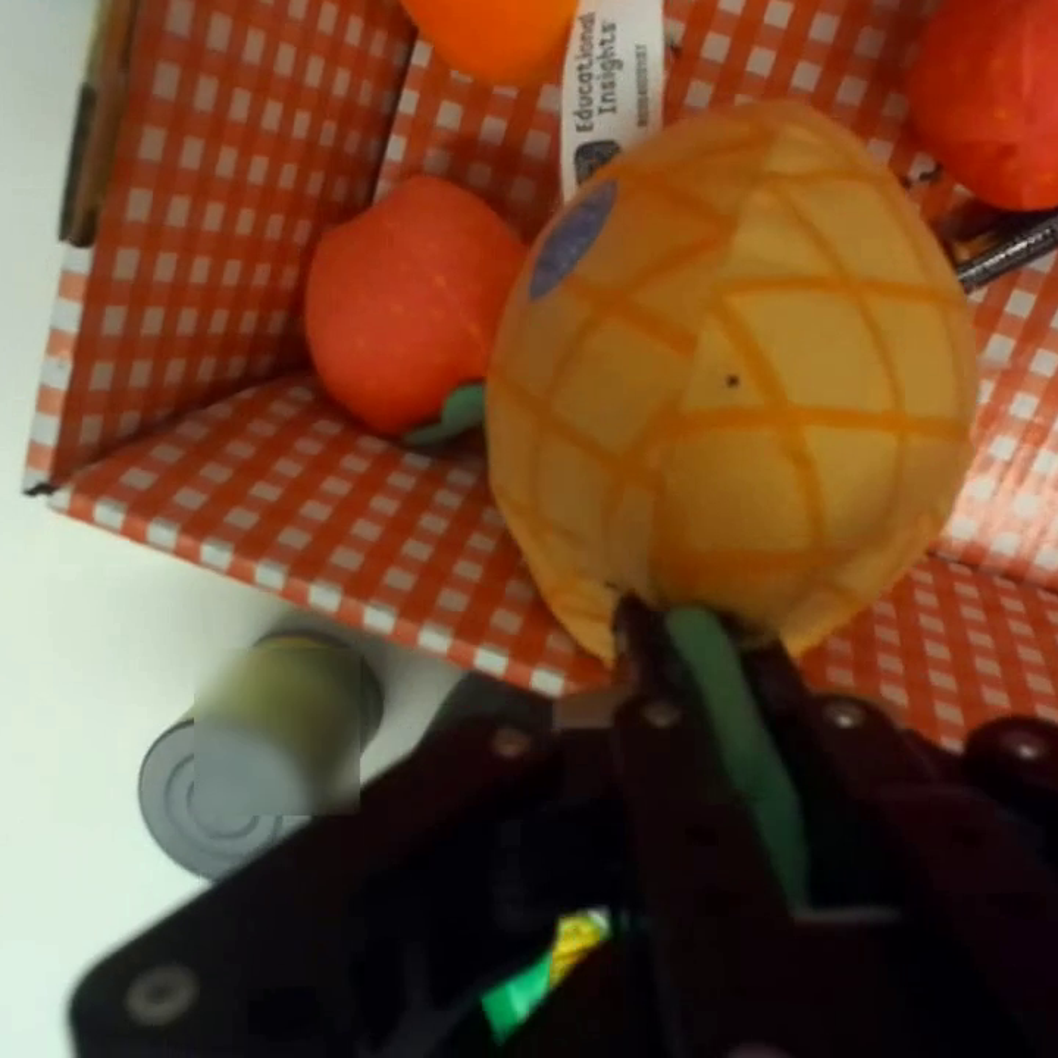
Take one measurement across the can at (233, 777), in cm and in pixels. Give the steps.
True size ≈ 7.2 cm
Endpoints: (156, 840), (373, 667)
Size in pixels = √((373 - 156)² + (840 - 667)²) = 278 px
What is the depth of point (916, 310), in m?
0.151
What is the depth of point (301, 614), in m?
0.298
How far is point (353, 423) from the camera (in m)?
0.243
